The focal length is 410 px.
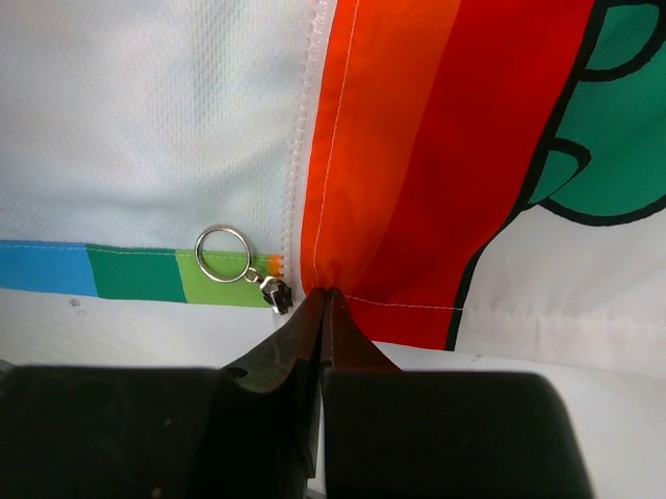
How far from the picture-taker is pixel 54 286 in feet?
0.512

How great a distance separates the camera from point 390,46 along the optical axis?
0.111 m

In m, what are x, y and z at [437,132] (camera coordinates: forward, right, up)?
(0.121, 0.028, 0.034)

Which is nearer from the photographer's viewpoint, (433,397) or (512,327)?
(433,397)

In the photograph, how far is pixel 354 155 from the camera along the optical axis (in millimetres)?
126

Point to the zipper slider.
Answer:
[275,294]

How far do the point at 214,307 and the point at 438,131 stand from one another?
0.346ft

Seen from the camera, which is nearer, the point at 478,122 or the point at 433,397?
the point at 433,397

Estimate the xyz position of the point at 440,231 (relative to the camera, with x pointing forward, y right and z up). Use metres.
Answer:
(0.133, 0.032, 0.005)

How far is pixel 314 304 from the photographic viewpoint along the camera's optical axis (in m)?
0.126

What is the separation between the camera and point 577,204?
127mm

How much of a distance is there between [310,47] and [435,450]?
0.112m

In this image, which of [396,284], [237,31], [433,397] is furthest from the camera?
[396,284]

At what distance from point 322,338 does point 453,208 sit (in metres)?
0.061

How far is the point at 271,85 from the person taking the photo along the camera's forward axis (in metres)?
0.121

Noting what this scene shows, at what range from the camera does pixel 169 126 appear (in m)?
0.129

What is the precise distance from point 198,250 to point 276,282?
30 millimetres

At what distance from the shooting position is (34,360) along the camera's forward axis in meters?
0.174
